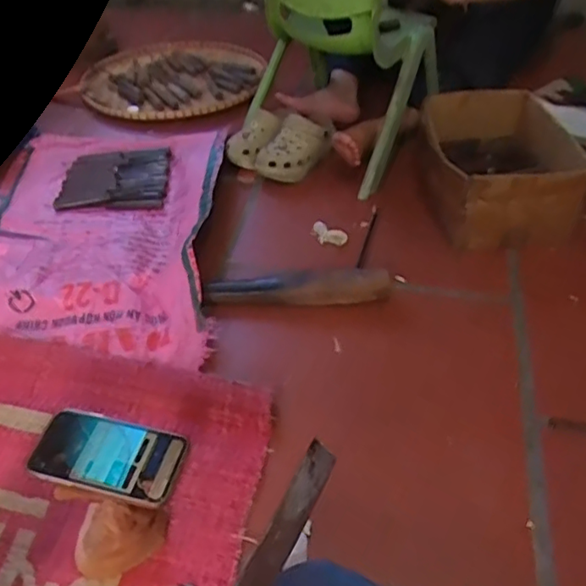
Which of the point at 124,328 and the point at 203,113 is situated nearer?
the point at 124,328

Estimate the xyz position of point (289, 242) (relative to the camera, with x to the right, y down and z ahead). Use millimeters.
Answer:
(-7, -95, 1124)

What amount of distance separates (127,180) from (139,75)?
1.641 feet

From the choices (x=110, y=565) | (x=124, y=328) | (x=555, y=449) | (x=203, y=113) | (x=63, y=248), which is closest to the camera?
(x=110, y=565)

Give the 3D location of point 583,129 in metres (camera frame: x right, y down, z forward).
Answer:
(0.656, -0.367, 1.338)

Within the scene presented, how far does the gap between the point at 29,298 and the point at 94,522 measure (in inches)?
17.47

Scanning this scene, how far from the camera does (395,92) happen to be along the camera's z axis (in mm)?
1180

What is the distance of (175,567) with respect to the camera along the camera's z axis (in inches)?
27.02

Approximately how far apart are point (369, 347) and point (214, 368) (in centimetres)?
23.8

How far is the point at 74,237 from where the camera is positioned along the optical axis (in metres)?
1.10

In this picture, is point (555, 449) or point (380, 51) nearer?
point (555, 449)

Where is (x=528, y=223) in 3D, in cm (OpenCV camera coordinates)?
(41.2, -12.1, 103.7)

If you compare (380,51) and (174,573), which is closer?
(174,573)

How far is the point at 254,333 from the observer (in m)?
0.92

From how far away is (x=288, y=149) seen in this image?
1.19 metres

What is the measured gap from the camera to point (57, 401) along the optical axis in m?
0.84

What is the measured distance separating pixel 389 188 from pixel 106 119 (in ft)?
2.33

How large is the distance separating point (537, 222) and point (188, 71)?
99.4 centimetres

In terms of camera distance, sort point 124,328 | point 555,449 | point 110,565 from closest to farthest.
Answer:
point 110,565
point 555,449
point 124,328

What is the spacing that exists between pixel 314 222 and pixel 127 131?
0.53m

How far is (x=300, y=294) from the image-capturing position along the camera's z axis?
3.089 ft

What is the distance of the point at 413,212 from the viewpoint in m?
1.12

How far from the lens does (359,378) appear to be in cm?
89.8
